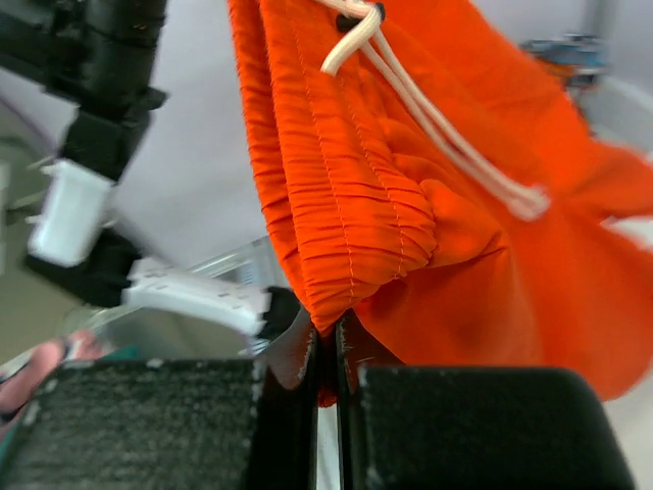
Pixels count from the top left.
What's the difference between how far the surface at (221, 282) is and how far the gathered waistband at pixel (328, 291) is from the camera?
It's 19.2in deeper.
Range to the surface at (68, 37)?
The depth is 12.1in.
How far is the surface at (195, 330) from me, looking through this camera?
Close to 32.2in.
